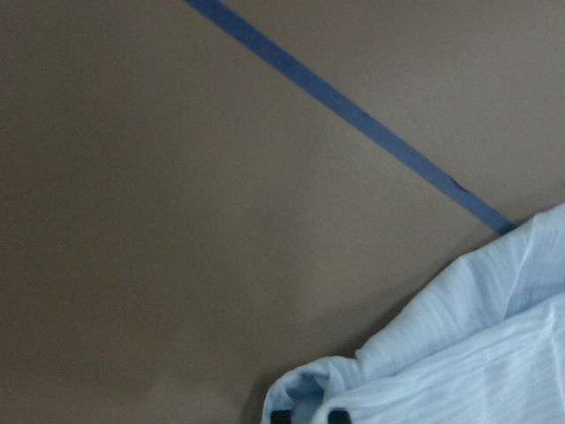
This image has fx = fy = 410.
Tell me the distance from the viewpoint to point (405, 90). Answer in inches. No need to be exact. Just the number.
8
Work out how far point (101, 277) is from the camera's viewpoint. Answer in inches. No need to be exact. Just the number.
6
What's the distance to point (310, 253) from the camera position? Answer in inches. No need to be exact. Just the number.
7
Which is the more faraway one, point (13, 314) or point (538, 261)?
point (538, 261)
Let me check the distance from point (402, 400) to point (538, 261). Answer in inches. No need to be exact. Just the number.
4
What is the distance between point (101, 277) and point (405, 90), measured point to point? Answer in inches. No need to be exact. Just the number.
7
